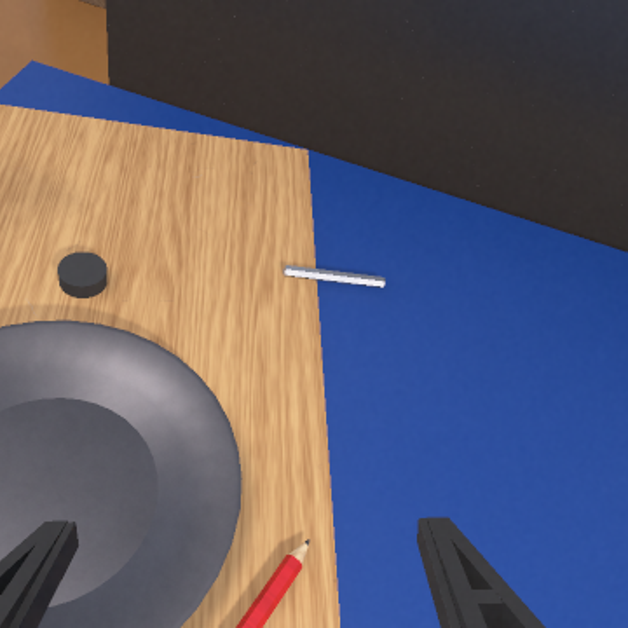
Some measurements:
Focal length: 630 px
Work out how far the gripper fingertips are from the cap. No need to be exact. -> 0.30 m
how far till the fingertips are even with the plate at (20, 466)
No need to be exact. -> 0.17 m
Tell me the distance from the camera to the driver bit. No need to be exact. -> 0.43 m
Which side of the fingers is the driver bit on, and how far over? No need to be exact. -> 0.04 m right
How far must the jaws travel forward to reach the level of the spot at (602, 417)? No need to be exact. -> 0.27 m
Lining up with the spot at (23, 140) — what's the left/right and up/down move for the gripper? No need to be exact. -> 0.19 m left / 0.06 m up
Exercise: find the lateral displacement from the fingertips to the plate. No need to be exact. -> 0.13 m left
